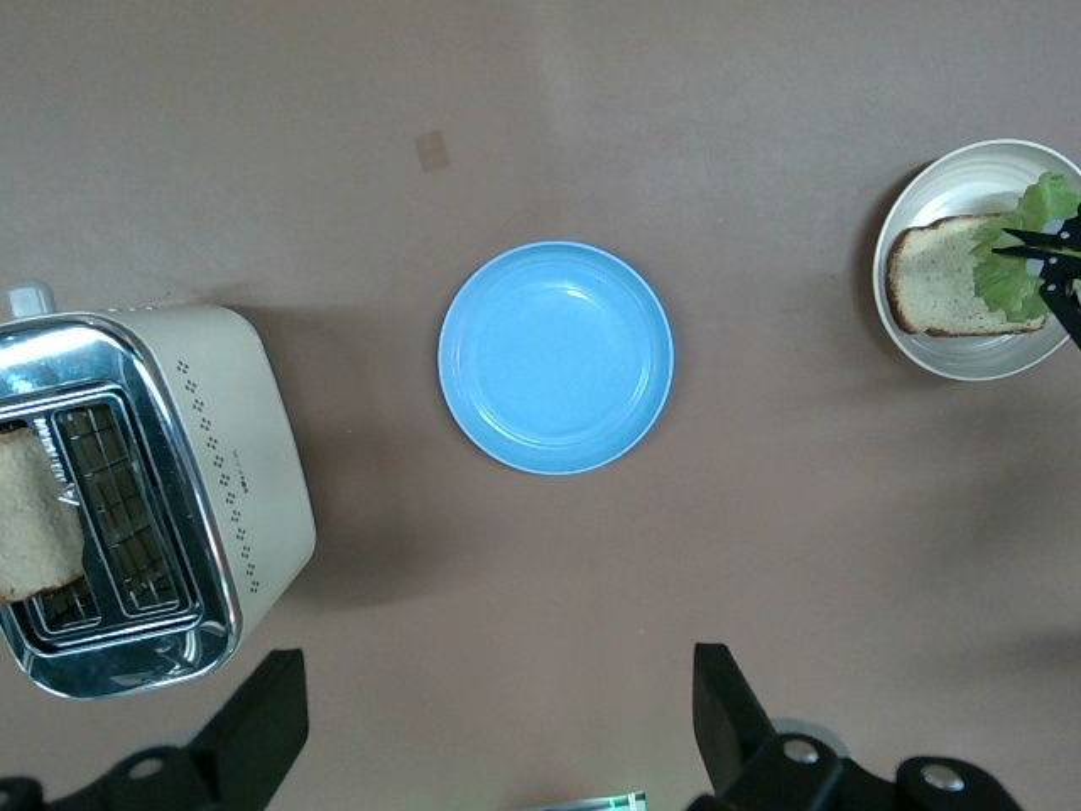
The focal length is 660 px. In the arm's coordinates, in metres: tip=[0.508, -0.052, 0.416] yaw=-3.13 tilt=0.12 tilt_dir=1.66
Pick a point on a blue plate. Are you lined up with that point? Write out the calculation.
Blue plate: pixel (558, 353)
Going straight down, the gripper lands at: (529, 384)
Error right in the picture ≈ 0.025 m
Error up in the picture ≈ 0.026 m
Picture right, in the arm's axes = (cos(yaw), sin(yaw)) = (cos(-3.13), sin(-3.13)) = (-1.000, -0.012)
Picture up, in the arm's axes = (-sin(yaw), cos(yaw)) = (0.012, -1.000)
Move = error right × picture right + error up × picture up = 0.025 × (-1.000, -0.012) + 0.026 × (0.012, -1.000) = (-0.025, -0.026) m
New position = tip + move = (0.508, -0.052) + (-0.025, -0.026) = (0.483, -0.078) m
Length of the move = √((-0.025)² + (-0.026)²) = 0.036 m
Lined up (within 0.02 m)? 0.036 ≥ 0.02, so no
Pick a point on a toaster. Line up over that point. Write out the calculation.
Toaster: pixel (156, 413)
Going straight down, the gripper lands at: (529, 384)
Error right in the picture ≈ -0.225 m
Error up in the picture ≈ 0.016 m, ignoring height (the point only appears below the landing spot because of the viewpoint)
Picture right, in the arm's axes = (cos(yaw), sin(yaw)) = (cos(-3.13), sin(-3.13)) = (-1.000, -0.012)
Picture up, in the arm's axes = (-sin(yaw), cos(yaw)) = (0.012, -1.000)
Move = error right × picture right + error up × picture up = -0.225 × (-1.000, -0.012) + 0.016 × (0.012, -1.000) = (0.225, -0.013) m
New position = tip + move = (0.508, -0.052) + (0.225, -0.013) = (0.733, -0.065) m
Length of the move = √(0.225² + (-0.013)²) = 0.225 m
Lined up to begin with (within 0.02 m)? 0.225 ≥ 0.02, so no
